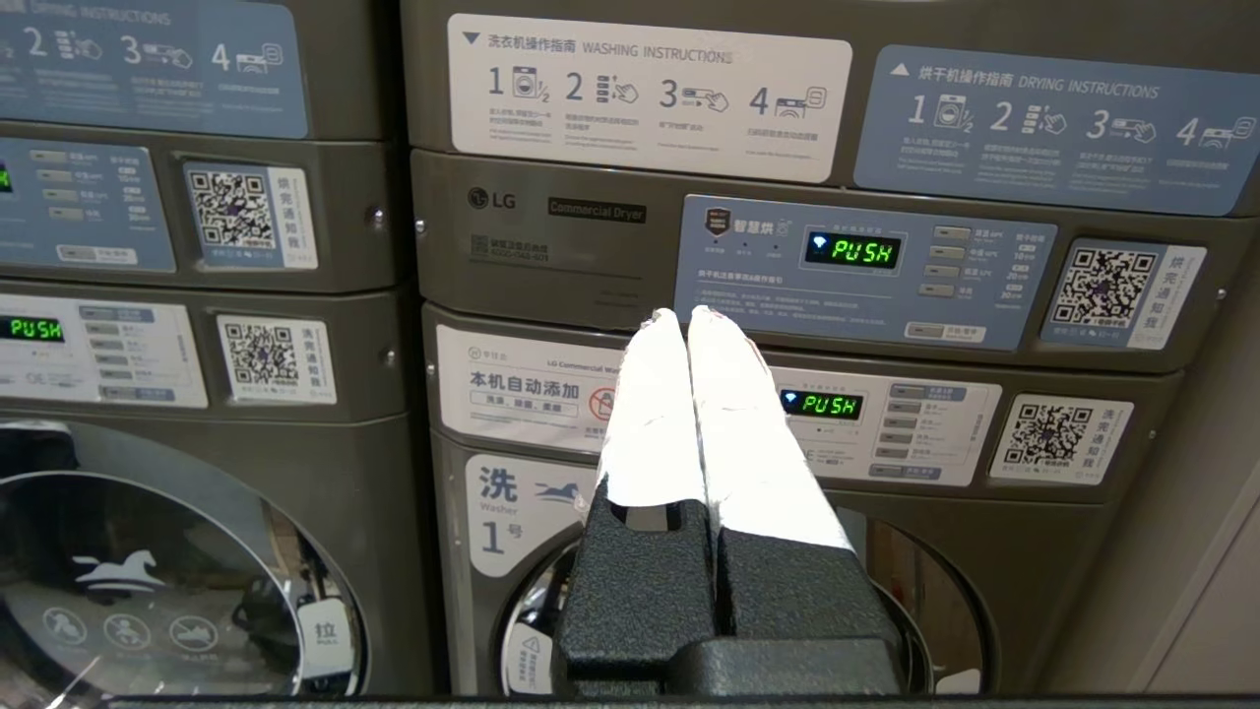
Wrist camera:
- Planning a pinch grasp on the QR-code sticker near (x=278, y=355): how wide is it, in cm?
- approximately 10 cm
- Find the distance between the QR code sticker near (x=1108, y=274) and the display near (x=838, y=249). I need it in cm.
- approximately 22 cm
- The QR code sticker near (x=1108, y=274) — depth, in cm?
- approximately 50 cm
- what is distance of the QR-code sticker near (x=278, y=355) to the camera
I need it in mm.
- approximately 594 mm
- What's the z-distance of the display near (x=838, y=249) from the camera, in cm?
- approximately 49 cm
